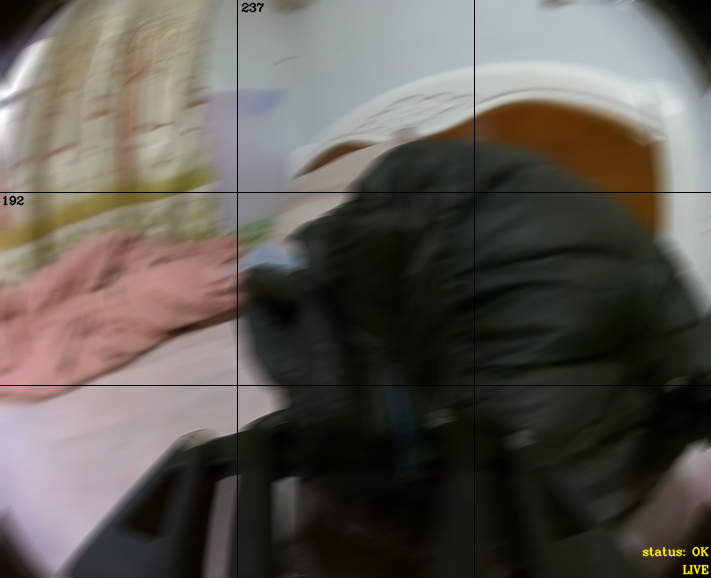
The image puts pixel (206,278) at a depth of 44.3 cm.
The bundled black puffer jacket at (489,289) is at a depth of 12.5 cm.
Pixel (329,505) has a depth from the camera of 7.9 cm.
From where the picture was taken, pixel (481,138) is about 50.5 cm away.
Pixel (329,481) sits 7.9 cm from the camera.
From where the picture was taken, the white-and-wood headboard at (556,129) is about 35.6 cm away.
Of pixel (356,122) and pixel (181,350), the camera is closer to pixel (181,350).
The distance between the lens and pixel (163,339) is 40.0 cm.
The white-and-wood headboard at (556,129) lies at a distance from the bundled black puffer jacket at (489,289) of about 53.3 cm.
